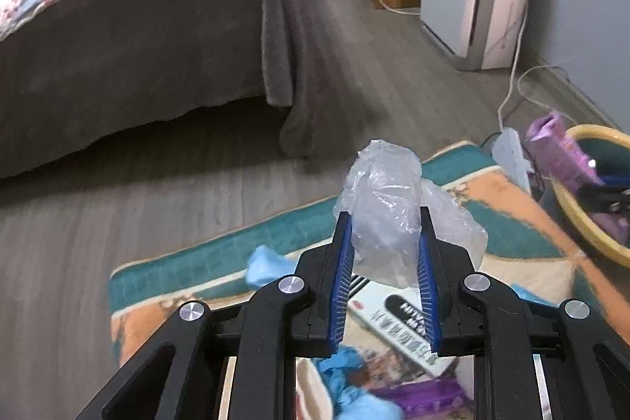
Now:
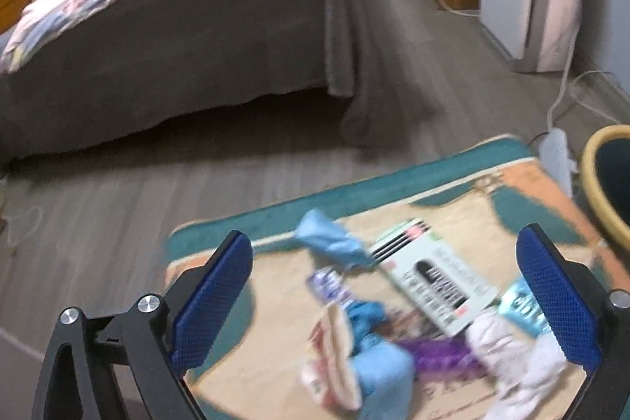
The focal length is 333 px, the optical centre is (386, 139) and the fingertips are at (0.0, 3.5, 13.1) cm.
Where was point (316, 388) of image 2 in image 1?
out of view
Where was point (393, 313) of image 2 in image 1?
[367, 357]
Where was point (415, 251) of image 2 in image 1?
[383, 286]
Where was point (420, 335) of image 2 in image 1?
[400, 376]
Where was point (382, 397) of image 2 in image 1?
out of view
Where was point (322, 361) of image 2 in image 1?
out of view
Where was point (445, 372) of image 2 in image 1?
[436, 413]
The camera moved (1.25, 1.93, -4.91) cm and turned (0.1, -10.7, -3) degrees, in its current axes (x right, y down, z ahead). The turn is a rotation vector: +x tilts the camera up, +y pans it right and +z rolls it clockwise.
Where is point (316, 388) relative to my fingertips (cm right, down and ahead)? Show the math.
In image 1: out of view, so can't triangulate
Depth ≈ 22.8 cm
Right of the camera ≈ -6.2 cm
Down from the camera ≈ 22.0 cm
From the fingertips = (right, down, depth) − fingertips = (-6.2, 22.0, 22.8) − (0.0, 3.5, 13.1) = (-6.2, 18.5, 9.7) cm
If I closed now, would that point be between the fingertips? no
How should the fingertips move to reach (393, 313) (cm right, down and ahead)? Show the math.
In image 1: (367, 357)
Lens distortion: too large to triangulate
Depth ≈ 29.7 cm
Right of the camera ≈ 0.6 cm
Down from the camera ≈ 17.2 cm
From the fingertips = (right, down, depth) − fingertips = (0.6, 17.2, 29.7) − (0.0, 3.5, 13.1) = (0.6, 13.7, 16.6) cm
If I closed now, would that point be between the fingertips? no
